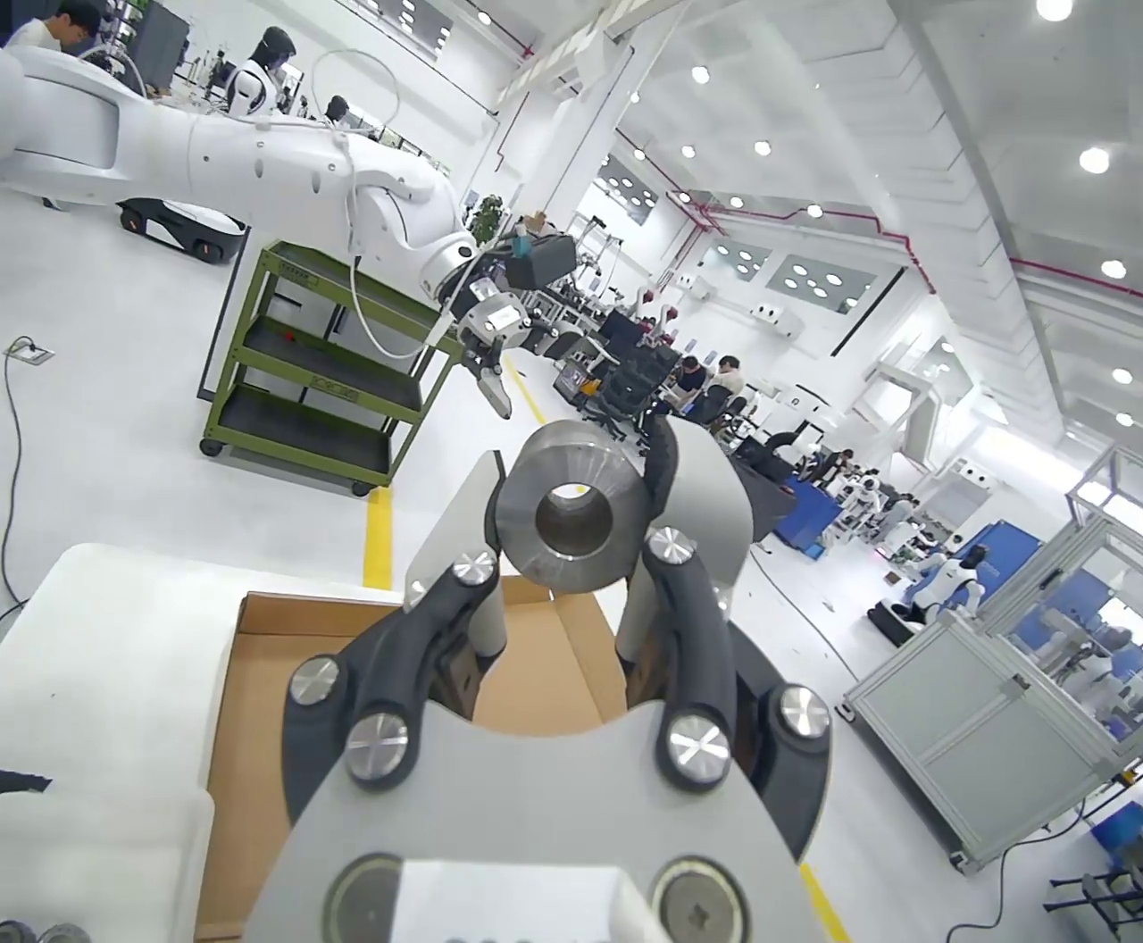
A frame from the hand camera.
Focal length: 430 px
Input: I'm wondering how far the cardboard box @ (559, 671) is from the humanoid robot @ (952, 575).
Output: ~169.2 inches
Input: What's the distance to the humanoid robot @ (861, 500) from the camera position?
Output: ~204.4 inches
